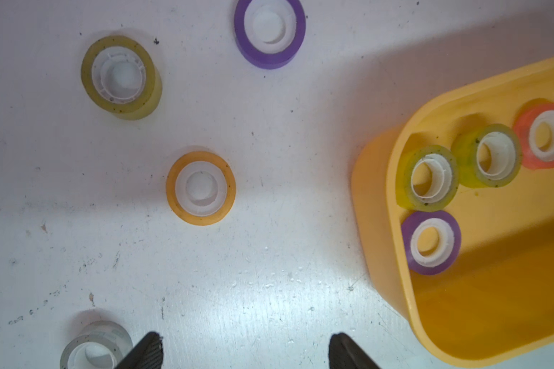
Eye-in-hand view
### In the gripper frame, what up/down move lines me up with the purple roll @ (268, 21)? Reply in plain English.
Shift 12.7 cm up.

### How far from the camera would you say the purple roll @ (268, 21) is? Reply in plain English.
I'd estimate 18.3 cm.

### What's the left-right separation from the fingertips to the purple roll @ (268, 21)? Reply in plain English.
1.9 cm to the right or so.

